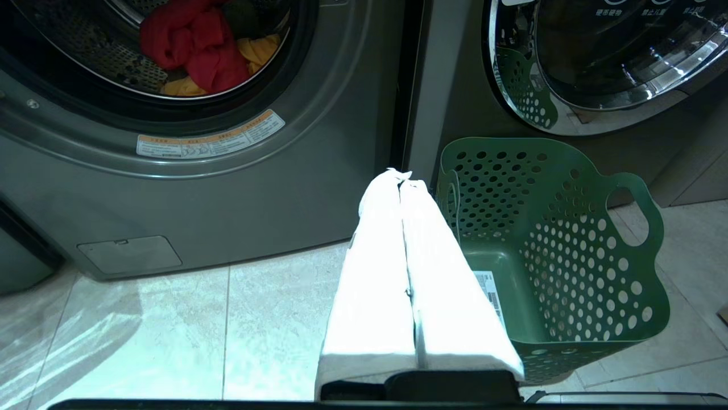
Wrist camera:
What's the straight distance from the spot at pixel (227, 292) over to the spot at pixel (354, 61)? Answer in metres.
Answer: 0.553
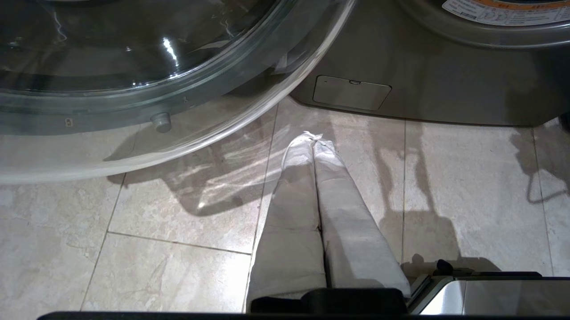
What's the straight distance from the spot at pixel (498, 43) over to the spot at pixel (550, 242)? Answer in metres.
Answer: 0.493
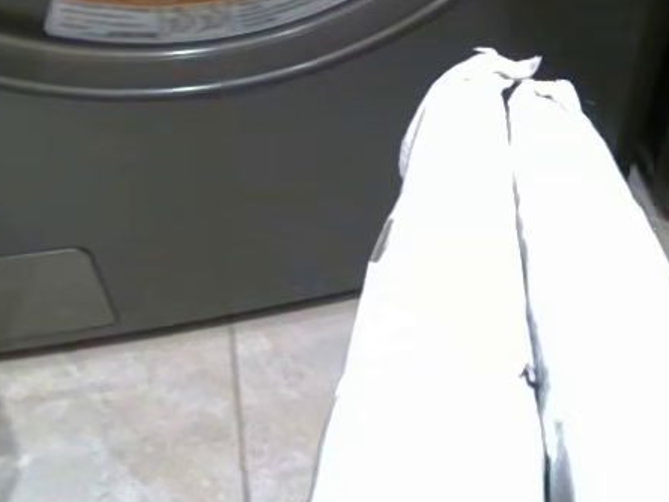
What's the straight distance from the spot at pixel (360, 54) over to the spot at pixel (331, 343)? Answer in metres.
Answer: 0.302
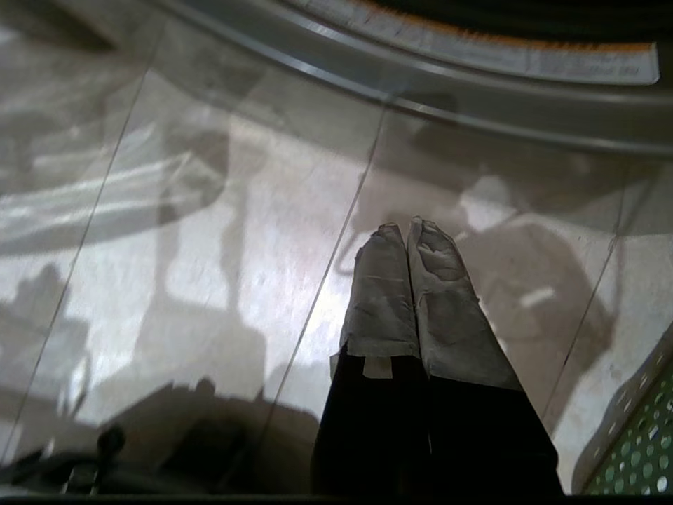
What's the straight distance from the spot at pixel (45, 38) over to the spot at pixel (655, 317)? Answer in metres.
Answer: 0.895
